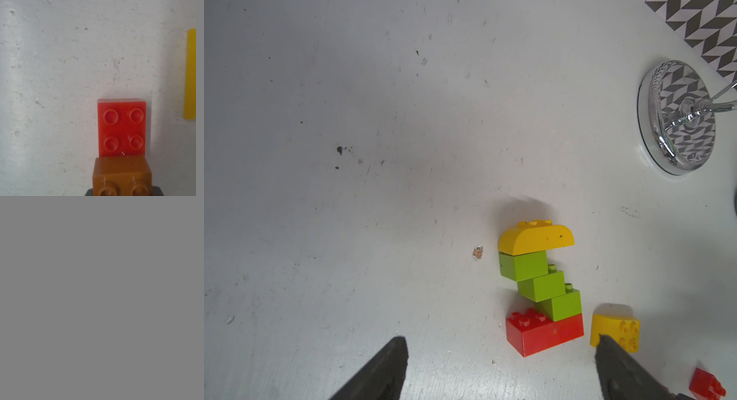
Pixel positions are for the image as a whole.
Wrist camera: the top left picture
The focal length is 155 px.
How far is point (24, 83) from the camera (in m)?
0.11
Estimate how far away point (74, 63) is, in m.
0.11
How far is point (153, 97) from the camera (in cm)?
12.3
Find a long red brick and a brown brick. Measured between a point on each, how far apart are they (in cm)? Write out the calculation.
Long red brick: at (122, 127), depth ~ 9.6 cm
Brown brick: at (122, 192), depth ~ 8.1 cm
Offset in the image plane ~ 2.9 cm
Depth offset = 9.6 - 8.1 = 1.5 cm
Total distance = sqrt(offset in the image plane**2 + depth offset**2) = sqrt(2.9**2 + 1.5**2) = 3.3 cm
